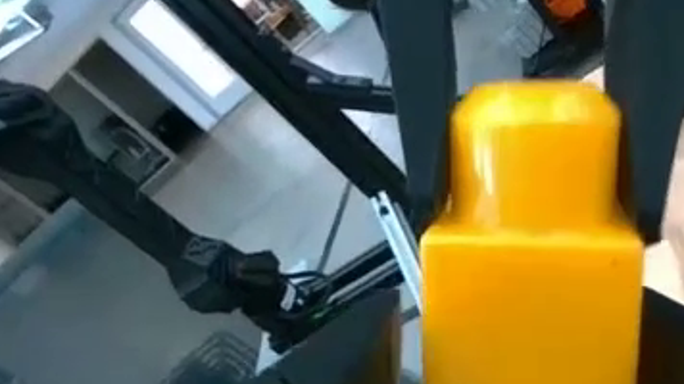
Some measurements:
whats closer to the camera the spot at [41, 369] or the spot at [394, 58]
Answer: spot at [394, 58]
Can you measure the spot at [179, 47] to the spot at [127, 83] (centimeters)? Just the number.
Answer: 48.3
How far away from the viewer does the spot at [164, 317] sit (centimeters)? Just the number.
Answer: 117.9
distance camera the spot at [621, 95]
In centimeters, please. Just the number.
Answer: 8.6
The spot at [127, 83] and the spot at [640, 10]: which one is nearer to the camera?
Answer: spot at [640, 10]
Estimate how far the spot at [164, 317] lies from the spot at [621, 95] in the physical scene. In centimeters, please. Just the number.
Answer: 117.3
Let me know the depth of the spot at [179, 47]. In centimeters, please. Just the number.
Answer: 503.1
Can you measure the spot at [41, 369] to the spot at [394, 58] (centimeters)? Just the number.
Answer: 120.3
